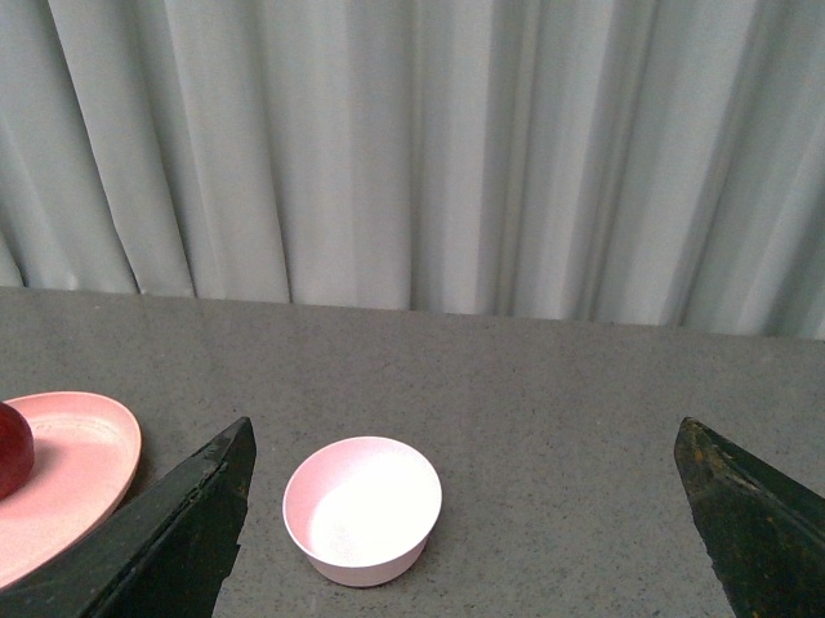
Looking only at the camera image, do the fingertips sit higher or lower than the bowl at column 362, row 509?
higher

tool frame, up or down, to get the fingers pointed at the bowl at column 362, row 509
down

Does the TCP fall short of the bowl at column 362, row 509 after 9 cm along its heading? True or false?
true

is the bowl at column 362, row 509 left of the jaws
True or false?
true

